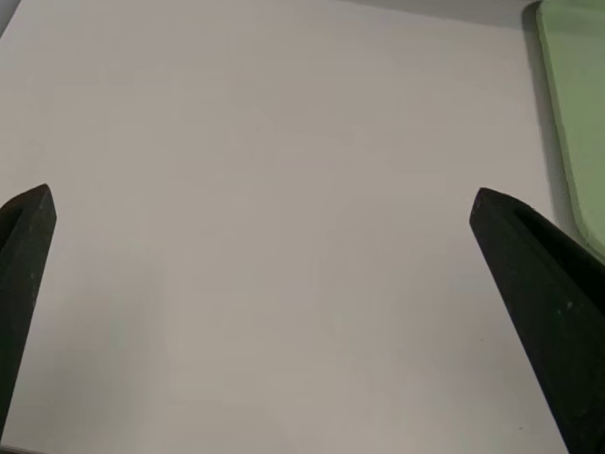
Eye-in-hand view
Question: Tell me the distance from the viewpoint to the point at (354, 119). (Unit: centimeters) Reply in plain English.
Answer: The point at (354, 119) appears at a camera distance of 41.5 centimeters.

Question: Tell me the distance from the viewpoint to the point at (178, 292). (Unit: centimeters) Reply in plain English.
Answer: The point at (178, 292) appears at a camera distance of 32.4 centimeters.

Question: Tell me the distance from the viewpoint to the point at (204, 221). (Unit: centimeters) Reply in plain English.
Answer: The point at (204, 221) appears at a camera distance of 35.1 centimeters.

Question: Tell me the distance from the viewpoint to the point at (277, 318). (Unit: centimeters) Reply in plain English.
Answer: The point at (277, 318) appears at a camera distance of 32.7 centimeters.

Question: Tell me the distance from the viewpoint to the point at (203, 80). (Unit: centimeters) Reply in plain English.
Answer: The point at (203, 80) appears at a camera distance of 41.1 centimeters.

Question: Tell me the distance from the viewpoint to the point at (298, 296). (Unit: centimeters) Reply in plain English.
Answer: The point at (298, 296) appears at a camera distance of 33.7 centimeters.

